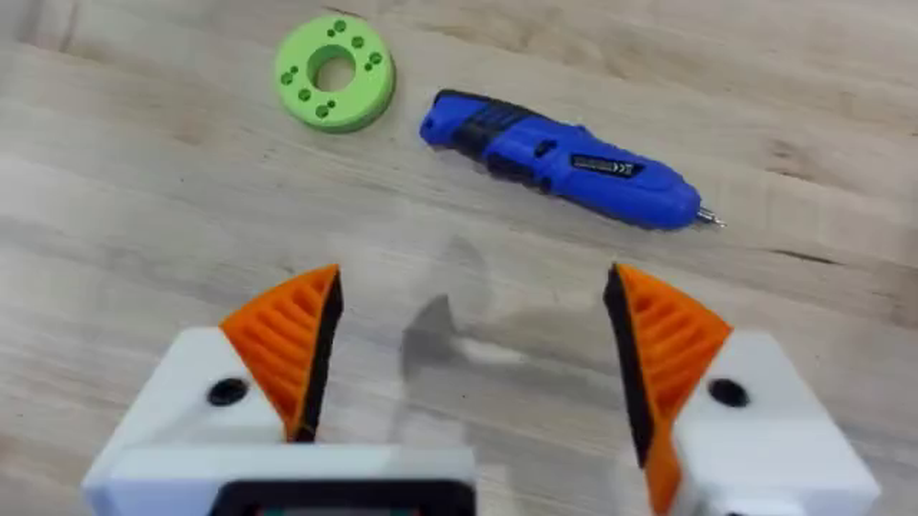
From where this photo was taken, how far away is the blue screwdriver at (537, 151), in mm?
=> 364 millimeters
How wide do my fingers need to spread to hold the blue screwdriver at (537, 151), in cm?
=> 4.9 centimeters
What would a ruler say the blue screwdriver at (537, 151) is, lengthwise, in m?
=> 0.228 meters
